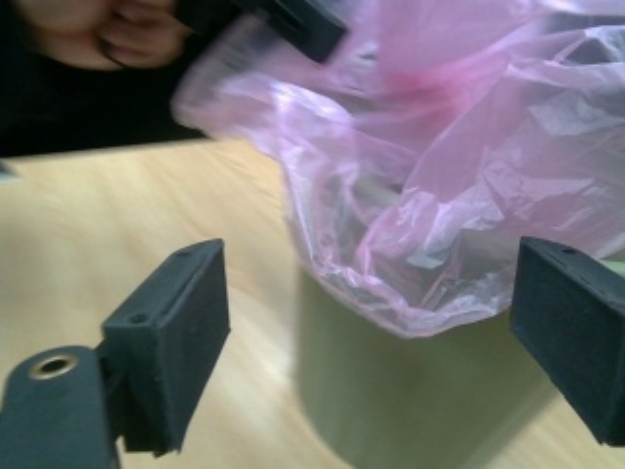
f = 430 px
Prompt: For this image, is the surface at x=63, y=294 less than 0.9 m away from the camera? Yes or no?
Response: yes

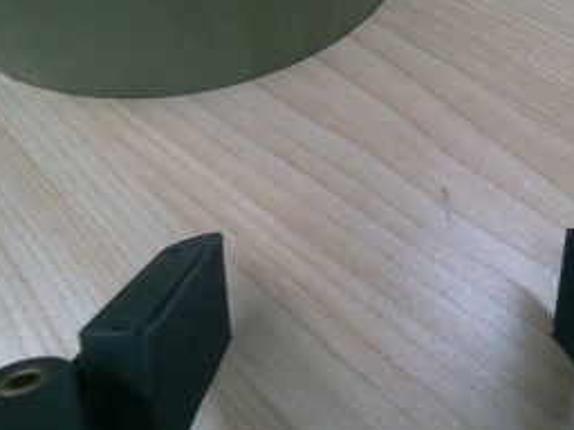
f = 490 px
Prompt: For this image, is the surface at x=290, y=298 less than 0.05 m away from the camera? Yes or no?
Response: no

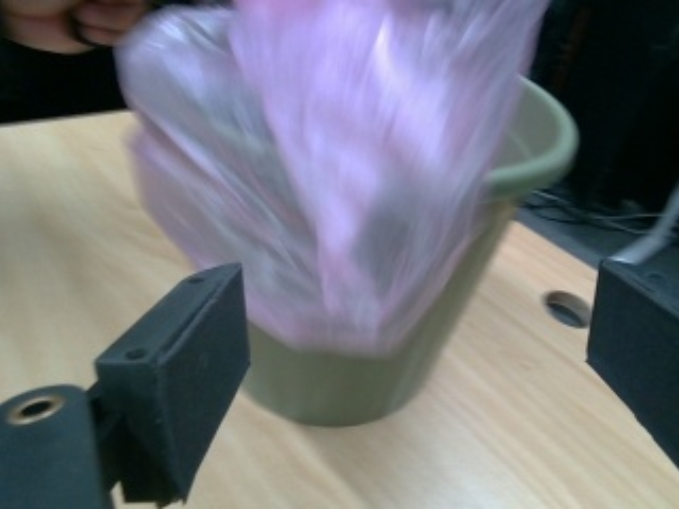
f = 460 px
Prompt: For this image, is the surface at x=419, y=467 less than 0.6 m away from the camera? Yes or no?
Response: yes

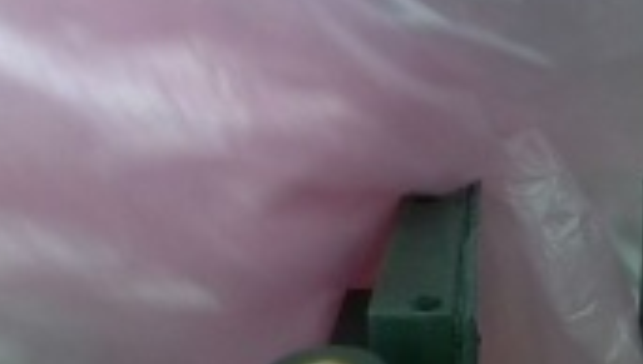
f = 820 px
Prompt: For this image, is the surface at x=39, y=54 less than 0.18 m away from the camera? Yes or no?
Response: yes

